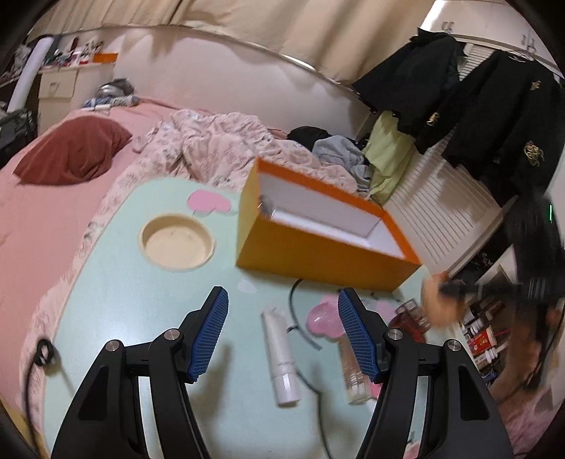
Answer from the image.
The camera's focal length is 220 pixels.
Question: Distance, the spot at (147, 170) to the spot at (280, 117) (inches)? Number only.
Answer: 42

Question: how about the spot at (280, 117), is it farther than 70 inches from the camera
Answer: no

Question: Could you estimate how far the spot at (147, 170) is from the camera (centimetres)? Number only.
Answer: 52

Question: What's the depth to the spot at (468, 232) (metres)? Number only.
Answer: 0.64

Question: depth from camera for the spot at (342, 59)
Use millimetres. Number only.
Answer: 1007

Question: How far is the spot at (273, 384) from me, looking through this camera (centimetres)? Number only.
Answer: 14

